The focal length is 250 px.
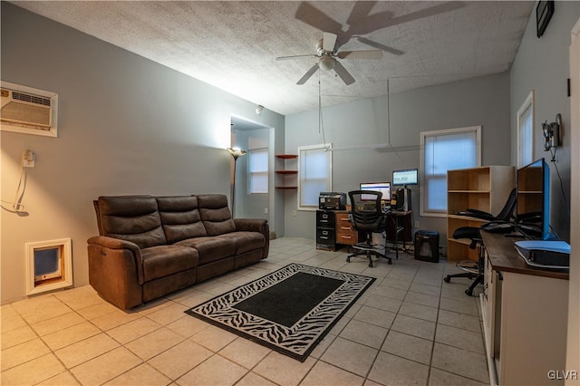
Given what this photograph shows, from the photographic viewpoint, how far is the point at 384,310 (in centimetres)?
238

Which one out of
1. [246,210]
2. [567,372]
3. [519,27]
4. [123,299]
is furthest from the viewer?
[246,210]

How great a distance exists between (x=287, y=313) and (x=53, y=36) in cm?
378

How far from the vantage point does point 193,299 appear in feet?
8.64

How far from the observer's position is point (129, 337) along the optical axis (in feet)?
6.40

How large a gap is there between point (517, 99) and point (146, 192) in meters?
5.16

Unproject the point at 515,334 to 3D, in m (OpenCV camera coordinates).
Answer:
(1.09, 0.69, 1.23)

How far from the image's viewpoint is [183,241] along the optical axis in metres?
3.26

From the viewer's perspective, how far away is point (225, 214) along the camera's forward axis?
411 centimetres

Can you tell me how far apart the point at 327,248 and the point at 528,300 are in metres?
3.66

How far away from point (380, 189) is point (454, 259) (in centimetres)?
159

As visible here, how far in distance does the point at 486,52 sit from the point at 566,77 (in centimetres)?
194

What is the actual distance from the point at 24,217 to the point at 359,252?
417 centimetres

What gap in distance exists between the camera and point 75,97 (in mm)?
2908

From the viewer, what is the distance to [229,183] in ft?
16.0

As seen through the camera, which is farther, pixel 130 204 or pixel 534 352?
pixel 130 204

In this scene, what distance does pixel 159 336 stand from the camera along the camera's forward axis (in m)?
1.97

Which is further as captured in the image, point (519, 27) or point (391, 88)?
point (391, 88)

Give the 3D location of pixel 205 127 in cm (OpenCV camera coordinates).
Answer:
(-146, -113, 438)

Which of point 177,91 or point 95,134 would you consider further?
point 177,91

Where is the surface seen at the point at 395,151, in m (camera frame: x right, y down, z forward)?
(1.99, -0.78, 4.79)

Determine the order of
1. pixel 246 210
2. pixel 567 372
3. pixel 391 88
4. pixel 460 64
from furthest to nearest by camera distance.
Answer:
pixel 246 210, pixel 391 88, pixel 460 64, pixel 567 372

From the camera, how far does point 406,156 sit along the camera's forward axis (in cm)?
469
